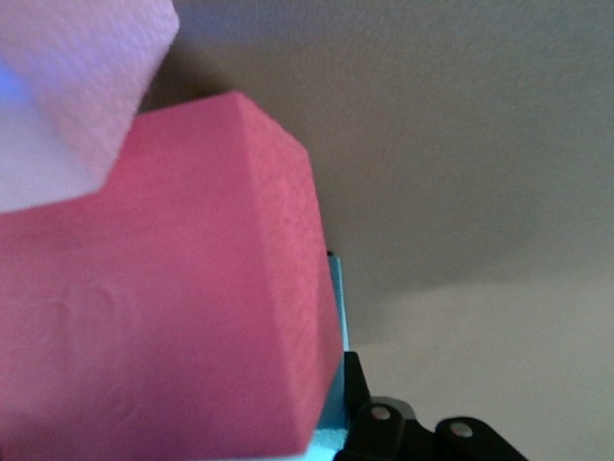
Question: Give me the depth of point (458, 123).
Answer: Looks like 0.127 meters.

Question: Next, the distance between point (458, 123) and point (536, 307).
Answer: Somewhere around 0.113 meters.

Question: distance camera point (570, 378)
Answer: Point (570, 378) sits about 0.254 meters away.

Question: Say the depth of point (371, 31).
Answer: Point (371, 31) sits about 0.106 meters away.

Question: Please tell me the depth of point (536, 307) as seen from the camera.
Answer: Estimated at 0.199 meters.

Question: Is point (13, 214) in excess of 0.055 meters from the lens?
Answer: yes

Question: Estimate the camera's range to point (124, 285).
Answer: Its depth is about 0.074 meters.

Question: At what distance from the camera does point (110, 227) appear?
Answer: 0.073 meters, roughly.

